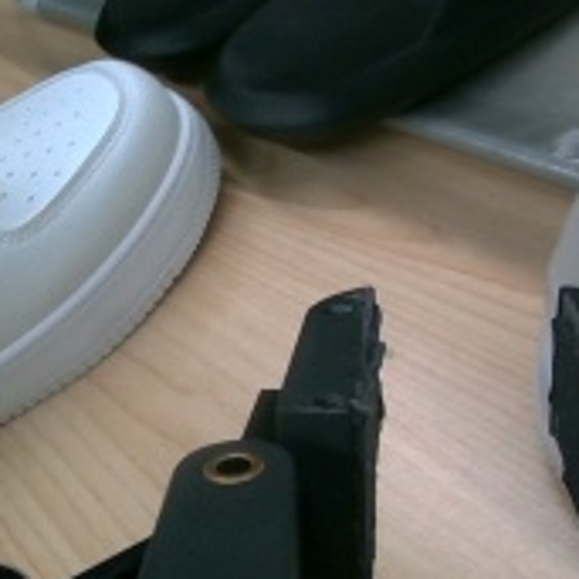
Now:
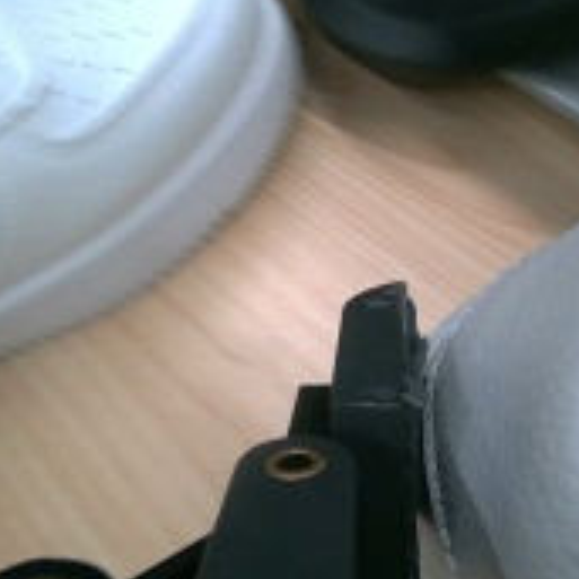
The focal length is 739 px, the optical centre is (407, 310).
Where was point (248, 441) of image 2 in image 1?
[196, 454]
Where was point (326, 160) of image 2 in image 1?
[253, 223]
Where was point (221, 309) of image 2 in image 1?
[173, 355]
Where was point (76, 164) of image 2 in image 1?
[26, 246]
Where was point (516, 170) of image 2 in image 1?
[411, 197]
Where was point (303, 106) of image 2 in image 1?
[229, 185]
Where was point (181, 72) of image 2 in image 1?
[105, 167]
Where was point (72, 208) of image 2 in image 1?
[30, 282]
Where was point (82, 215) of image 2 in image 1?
[40, 287]
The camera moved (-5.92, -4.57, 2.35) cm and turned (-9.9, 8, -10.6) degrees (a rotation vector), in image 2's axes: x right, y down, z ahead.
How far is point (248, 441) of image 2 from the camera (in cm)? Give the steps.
Match in image 1: (196, 454)
Lens distortion: small
Without the rotation = (196, 454) rotated by (9.9, -8, 10.6) degrees = (71, 277)
Shift in x = 71 - 248 = -177 px
Pixels from centre = 71 - 407 = -336 px
Depth = (focal length * move right - pixels from centre * move ahead) / shift = (739 * (-5.92) - (-336) * 2.35) / (-177) = (-4374.88 - (-789.6)) / (-177) = -3585.28 / (-177) = 20.3 cm
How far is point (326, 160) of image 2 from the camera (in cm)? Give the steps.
Match in image 1: (253, 223)
Lens distortion: small
Without the rotation = (253, 223) rotated by (9.9, -8, 10.6) degrees = (166, 44)
Shift in x = 166 - 326 = -160 px
Pixels from centre = 166 - 407 = -241 px
Depth = (focal length * move right - pixels from centre * move ahead) / shift = (739 * (-5.92) - (-241) * 2.35) / (-160) = (-4374.88 - (-566.35)) / (-160) = -3808.53 / (-160) = 23.8 cm
